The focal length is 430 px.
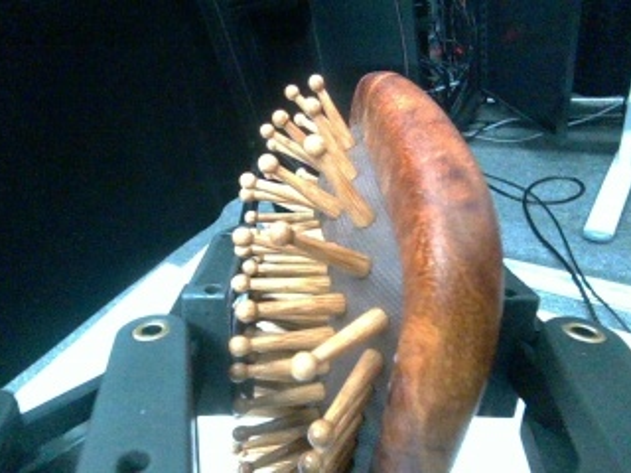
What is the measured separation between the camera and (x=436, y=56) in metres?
1.625

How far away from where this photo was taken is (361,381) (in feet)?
0.242

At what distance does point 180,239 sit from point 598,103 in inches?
63.67

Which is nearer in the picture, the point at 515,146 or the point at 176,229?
the point at 176,229

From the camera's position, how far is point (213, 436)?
313 millimetres

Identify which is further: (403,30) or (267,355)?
(403,30)

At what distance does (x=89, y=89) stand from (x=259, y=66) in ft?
1.632

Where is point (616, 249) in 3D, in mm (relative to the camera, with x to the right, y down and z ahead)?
(794, 34, 1161)

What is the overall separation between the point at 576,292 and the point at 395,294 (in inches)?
47.22

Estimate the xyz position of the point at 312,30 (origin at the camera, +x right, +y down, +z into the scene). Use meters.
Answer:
(-0.008, -0.535, 1.109)

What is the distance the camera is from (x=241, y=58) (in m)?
1.237

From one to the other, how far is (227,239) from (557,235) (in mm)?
1352

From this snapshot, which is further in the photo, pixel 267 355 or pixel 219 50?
pixel 219 50

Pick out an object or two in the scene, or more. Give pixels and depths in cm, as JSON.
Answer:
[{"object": "brush", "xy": [438, 274], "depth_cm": 5.8}]

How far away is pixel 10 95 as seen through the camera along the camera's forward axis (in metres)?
0.859

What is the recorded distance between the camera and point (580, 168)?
1468 millimetres

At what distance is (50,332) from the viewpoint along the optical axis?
101.7 centimetres

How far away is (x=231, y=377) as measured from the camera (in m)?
0.077
